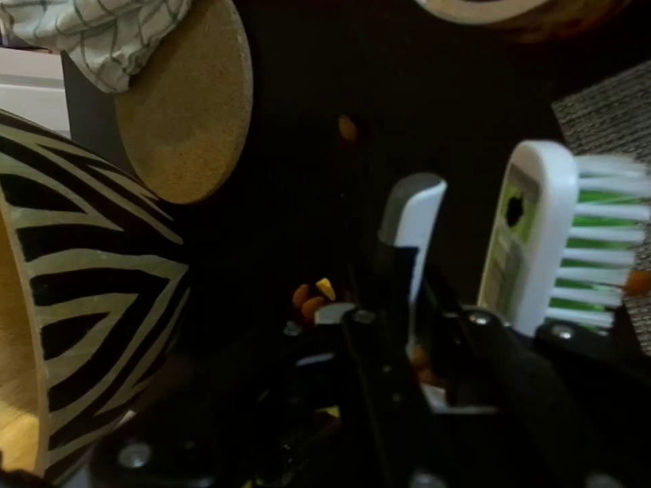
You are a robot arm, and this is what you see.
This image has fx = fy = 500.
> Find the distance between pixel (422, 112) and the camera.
10.4 inches.
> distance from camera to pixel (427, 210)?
Around 5.8 inches.
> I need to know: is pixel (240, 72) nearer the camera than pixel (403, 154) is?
Nope.
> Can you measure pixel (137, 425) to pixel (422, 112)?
About 8.7 inches apart.
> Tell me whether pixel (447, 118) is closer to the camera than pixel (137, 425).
Nope.
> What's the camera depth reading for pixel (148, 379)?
Close to 15.0 inches.
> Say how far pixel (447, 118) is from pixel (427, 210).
My estimate is 4.9 inches.
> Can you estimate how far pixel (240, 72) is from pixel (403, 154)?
~5.4 inches
